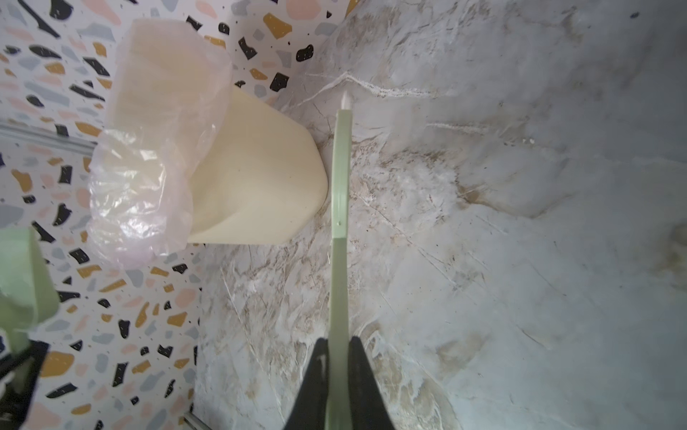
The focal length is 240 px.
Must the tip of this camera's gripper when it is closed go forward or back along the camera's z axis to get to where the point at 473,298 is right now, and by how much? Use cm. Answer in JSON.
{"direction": "forward", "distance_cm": 13.1}

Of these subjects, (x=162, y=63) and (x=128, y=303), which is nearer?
(x=162, y=63)

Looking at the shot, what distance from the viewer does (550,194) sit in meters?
0.197

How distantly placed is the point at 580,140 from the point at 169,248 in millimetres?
386

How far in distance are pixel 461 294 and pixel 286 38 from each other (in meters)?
0.547

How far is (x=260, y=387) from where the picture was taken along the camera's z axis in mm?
456

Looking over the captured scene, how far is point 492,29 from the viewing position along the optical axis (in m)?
0.250

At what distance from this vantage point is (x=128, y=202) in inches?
8.35

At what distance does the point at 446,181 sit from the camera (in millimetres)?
261

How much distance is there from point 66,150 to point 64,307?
0.415m

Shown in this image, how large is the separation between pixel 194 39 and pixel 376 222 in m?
0.298

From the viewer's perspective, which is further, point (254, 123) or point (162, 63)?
point (254, 123)

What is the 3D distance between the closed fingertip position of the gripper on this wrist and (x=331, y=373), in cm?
1.5

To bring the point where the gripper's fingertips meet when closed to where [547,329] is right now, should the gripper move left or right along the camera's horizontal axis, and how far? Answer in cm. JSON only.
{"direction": "right", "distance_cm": 16.3}

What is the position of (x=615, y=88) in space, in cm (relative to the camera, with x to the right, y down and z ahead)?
(20.7, -8.7, 17.9)

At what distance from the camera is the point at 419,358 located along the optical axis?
25.2cm

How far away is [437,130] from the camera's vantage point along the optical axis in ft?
0.910

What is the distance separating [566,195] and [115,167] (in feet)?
1.204

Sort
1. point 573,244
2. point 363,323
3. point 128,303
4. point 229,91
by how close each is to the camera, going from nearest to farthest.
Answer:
point 573,244 → point 229,91 → point 363,323 → point 128,303

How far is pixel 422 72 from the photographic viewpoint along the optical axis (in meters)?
0.303

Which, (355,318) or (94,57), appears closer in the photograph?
(355,318)

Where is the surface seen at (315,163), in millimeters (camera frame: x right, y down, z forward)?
(-38, -76, 397)

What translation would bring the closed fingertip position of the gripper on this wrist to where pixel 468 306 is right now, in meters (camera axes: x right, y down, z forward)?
(0.124, 0.032, 0.132)

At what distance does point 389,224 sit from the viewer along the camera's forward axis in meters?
0.304

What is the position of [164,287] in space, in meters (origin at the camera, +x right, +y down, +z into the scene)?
(-0.561, 0.225, 0.779)

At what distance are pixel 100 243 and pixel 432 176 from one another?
1.192 ft

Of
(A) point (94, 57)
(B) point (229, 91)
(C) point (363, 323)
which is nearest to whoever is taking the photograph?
(B) point (229, 91)
